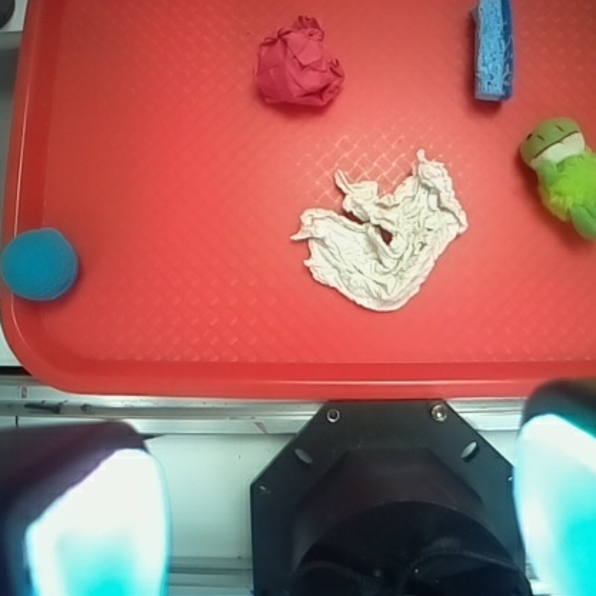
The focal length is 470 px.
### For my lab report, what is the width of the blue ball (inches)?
Roughly 1.5 in.

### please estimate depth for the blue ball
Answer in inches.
Roughly 9.7 in from the viewpoint.

